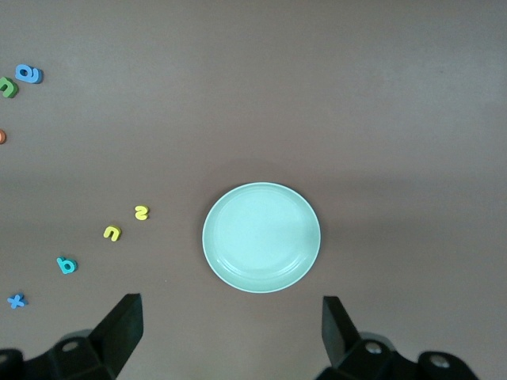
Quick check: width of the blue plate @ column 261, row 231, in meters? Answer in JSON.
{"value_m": 0.196}

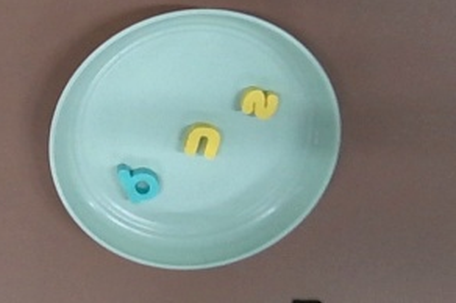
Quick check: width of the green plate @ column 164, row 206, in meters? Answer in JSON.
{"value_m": 0.195}

